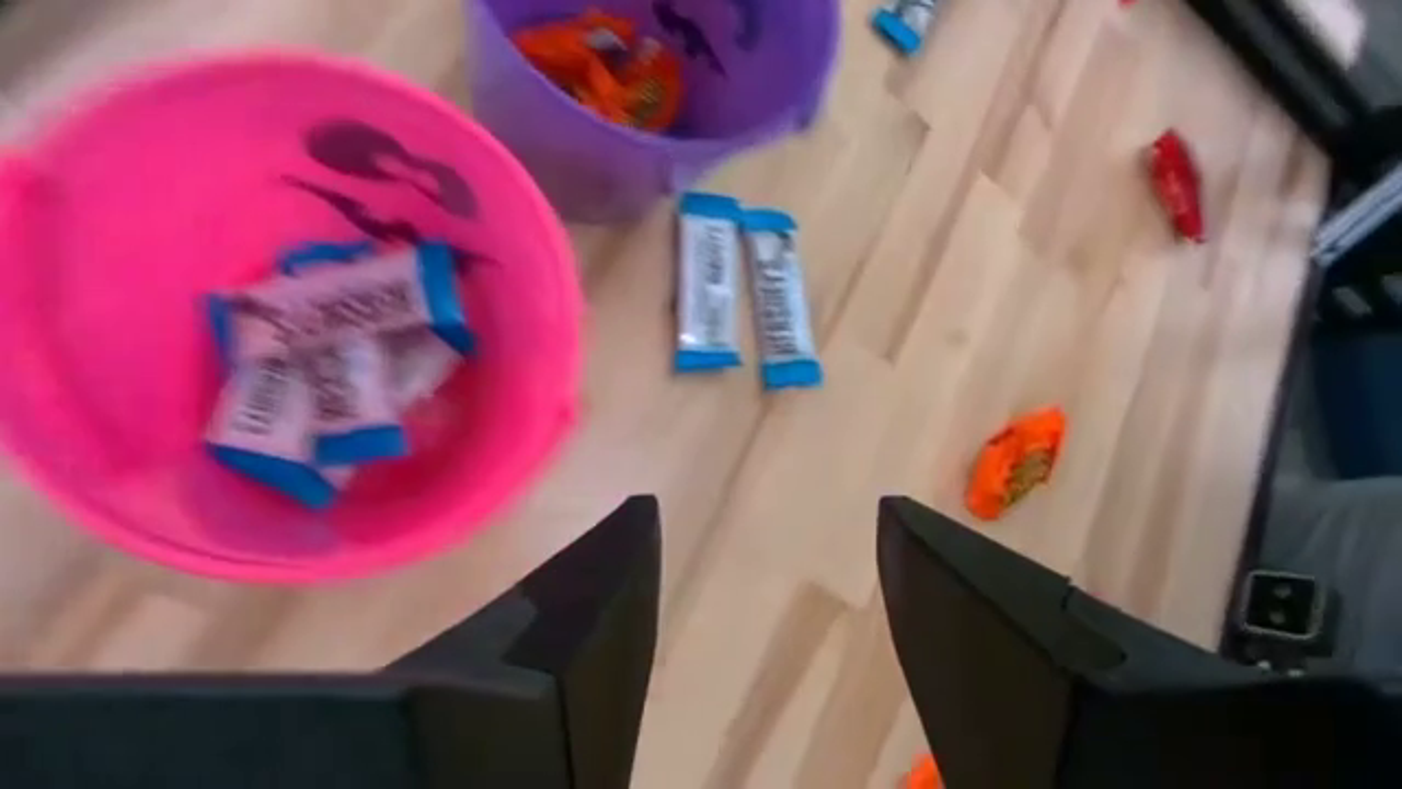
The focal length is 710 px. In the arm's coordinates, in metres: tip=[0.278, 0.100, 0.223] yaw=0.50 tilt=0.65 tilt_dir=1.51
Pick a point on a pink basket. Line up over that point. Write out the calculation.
Pink basket: pixel (132, 163)
Where the gripper would land: (542, 534)
Gap right in the picture ≈ -0.132 m
Gap up in the picture ≈ 0.100 m
Picture right, in the arm's axes = (cos(yaw), sin(yaw)) = (cos(0.50), sin(0.50)) = (0.878, 0.479)
Picture up, in the arm's axes = (-sin(yaw), cos(yaw)) = (-0.479, 0.878)
Move = gap right × picture right + gap up × picture up = -0.132 × (0.878, 0.479) + 0.100 × (-0.479, 0.878) = (-0.164, 0.025) m
Target = tip + move = (0.278, 0.100) + (-0.164, 0.025) = (0.114, 0.125) m
Length of the move = √((-0.164)² + 0.025²) = 0.166 m
Lined up before moving (within 0.02 m)? 0.166 ≥ 0.02, so no
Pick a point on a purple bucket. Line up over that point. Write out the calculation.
Purple bucket: pixel (660, 90)
Where the gripper would land: (542, 534)
Gap right in the picture ≈ 0.043 m
Gap up in the picture ≈ 0.210 m
Picture right, in the arm's axes = (cos(yaw), sin(yaw)) = (cos(0.50), sin(0.50)) = (0.878, 0.479)
Picture up, in the arm's axes = (-sin(yaw), cos(yaw)) = (-0.479, 0.878)
Move = gap right × picture right + gap up × picture up = 0.043 × (0.878, 0.479) + 0.210 × (-0.479, 0.878) = (-0.063, 0.205) m
Target = tip + move = (0.278, 0.100) + (-0.063, 0.205) = (0.215, 0.305) m
Length of the move = √((-0.063)² + 0.205²) = 0.214 m
Lined up before moving (within 0.02 m)? 0.214 ≥ 0.02, so no
